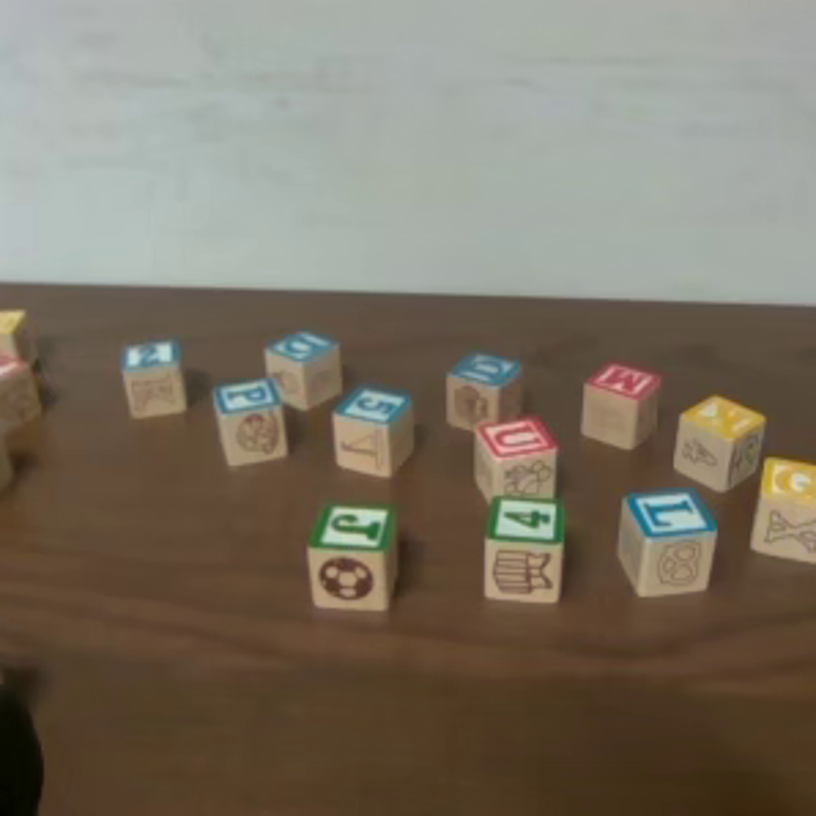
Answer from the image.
Tap the block near <669, 532> on its right side, camera view. Does the block near <669, 532> end up farther or closer, relative to the cube near <800, 486>?
A: closer
B: farther
Answer: B: farther
If you cut the photo in half but wanted to keep the block near <669, 532>, which half would you keep, left or right?
A: left
B: right
Answer: B: right
Is the claim 'the cube near <800, 486> is not on the left side of the photo' correct?
A: no
B: yes
Answer: B: yes
